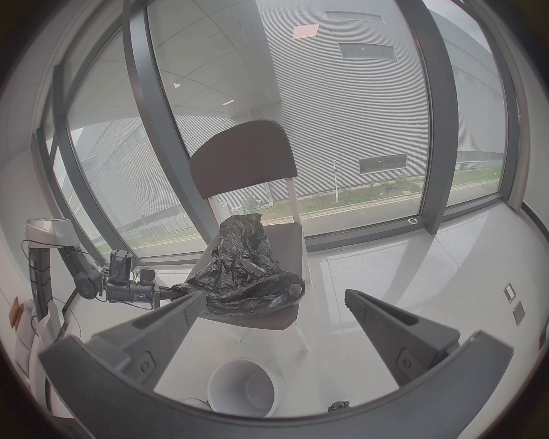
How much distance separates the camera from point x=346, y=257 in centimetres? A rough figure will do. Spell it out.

Seventy-four centimetres

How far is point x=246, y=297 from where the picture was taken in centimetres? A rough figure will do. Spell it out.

Twenty-nine centimetres

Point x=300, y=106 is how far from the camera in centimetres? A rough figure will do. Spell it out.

Fifty-two centimetres

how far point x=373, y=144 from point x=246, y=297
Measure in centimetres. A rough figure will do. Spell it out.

Eighty centimetres

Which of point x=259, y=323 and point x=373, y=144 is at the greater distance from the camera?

Point x=373, y=144

